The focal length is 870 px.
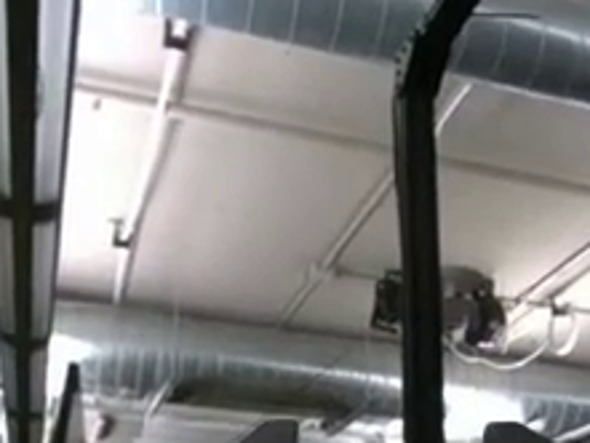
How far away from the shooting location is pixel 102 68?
3.115m

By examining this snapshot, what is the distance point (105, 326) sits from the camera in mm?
4391

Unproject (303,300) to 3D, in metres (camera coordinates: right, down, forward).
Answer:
(0.043, 0.407, 4.391)

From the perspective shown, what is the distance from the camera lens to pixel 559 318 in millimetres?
4496

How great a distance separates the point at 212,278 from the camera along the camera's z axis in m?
4.255

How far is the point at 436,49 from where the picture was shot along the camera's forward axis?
0.999 metres

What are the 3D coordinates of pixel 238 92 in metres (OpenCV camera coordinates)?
(-0.199, -0.459, 3.196)

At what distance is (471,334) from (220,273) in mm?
1306

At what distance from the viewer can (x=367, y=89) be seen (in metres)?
3.157

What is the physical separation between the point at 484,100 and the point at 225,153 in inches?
40.16

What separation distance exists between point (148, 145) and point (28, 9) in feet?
5.335

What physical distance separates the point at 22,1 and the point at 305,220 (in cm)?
217.6

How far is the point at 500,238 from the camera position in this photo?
398.6 centimetres

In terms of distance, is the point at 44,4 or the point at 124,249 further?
the point at 124,249

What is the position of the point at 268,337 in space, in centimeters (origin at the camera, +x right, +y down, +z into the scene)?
(-14.1, 62.8, 461.5)

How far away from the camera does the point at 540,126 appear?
3.332 m

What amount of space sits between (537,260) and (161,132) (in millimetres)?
1893

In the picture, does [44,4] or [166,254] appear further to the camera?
[166,254]

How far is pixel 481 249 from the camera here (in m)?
4.055

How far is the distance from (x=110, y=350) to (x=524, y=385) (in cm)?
227.7
